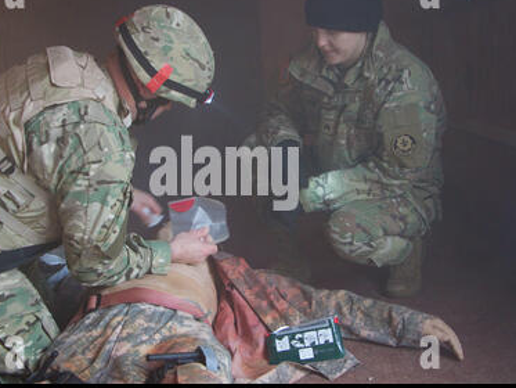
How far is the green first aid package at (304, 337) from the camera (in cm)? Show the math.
Opposite edges: (265, 351), (341, 336)
Physical size ≈ 24.9 cm
Size in the image = √((341 - 265)² + (351 - 336)²) = 77 px
Focal length ≈ 530 px
Depth = focal length × physical size / size in the image = 530 × 24.9 / 77 = 171.4 cm
